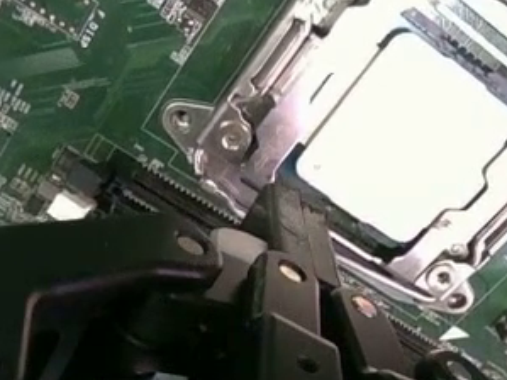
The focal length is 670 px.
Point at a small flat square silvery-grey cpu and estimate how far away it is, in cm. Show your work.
Pixel: (409, 138)
Edge pixels: (356, 216), (466, 69)
Apparent size = √((466 - 356)² + (216 - 69)²) = 184 px
Real size ≈ 4.4 cm
Distance from the camera = focal length × real size / apparent size = 670 × 4.4 / 184 = 16.0 cm
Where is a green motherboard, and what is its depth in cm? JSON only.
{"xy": [63, 46], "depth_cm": 16.2}
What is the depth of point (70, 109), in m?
0.170
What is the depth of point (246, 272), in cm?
12.3
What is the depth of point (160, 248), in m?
0.106
